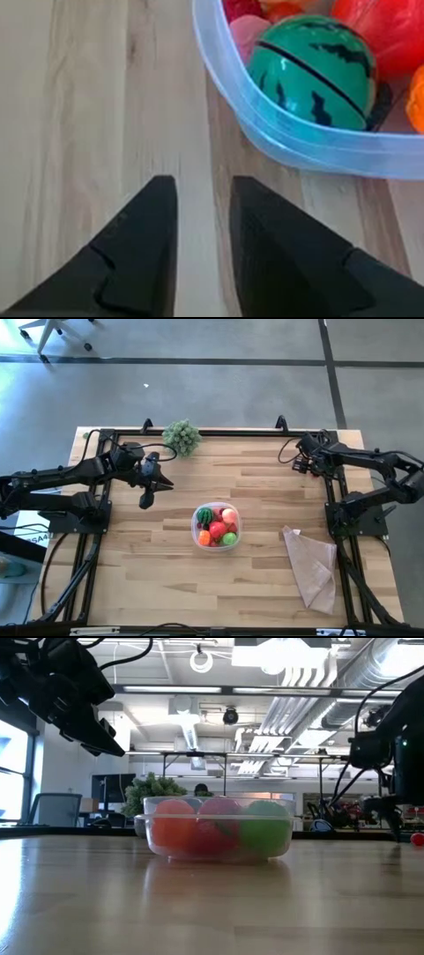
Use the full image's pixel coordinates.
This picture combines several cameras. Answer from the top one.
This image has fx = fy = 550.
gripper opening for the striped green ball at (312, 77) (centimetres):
6
